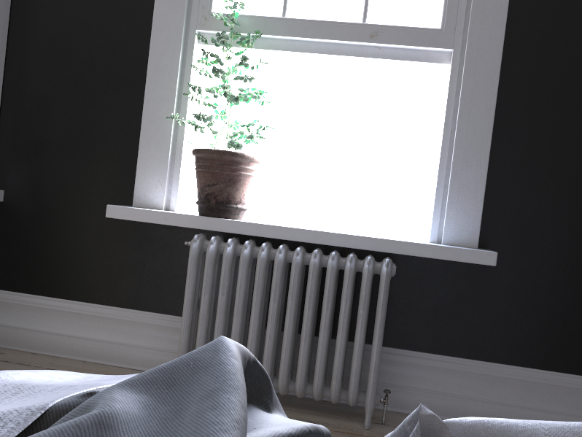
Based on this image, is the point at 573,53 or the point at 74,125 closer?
the point at 573,53

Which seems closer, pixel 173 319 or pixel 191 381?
pixel 191 381

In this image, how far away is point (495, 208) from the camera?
3.36 m

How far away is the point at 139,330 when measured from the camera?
12.0 feet

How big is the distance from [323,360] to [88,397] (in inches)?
93.6

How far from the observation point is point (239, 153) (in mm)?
3253

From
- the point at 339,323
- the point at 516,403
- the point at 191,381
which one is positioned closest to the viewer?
the point at 191,381

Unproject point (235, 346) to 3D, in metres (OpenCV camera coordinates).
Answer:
(-0.08, 0.18, 0.92)

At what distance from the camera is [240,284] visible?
10.4ft

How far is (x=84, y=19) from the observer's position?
3.73 metres

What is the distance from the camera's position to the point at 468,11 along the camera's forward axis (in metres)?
3.29

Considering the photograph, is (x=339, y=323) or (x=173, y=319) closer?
(x=339, y=323)

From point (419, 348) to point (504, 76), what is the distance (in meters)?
1.49

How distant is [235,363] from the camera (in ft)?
2.76

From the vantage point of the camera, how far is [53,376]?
3.49 ft

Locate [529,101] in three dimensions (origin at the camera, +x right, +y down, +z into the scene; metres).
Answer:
(1.23, -0.60, 3.33)

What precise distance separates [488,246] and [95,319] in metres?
2.22

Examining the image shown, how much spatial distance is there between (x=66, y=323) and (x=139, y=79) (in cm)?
146

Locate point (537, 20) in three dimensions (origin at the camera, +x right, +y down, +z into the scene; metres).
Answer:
(1.27, -1.01, 3.33)

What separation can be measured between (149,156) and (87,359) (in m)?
1.22

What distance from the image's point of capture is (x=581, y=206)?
3.29 meters

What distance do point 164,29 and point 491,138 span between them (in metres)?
1.81

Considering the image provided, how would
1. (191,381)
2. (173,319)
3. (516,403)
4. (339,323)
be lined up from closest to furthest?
1. (191,381)
2. (339,323)
3. (516,403)
4. (173,319)
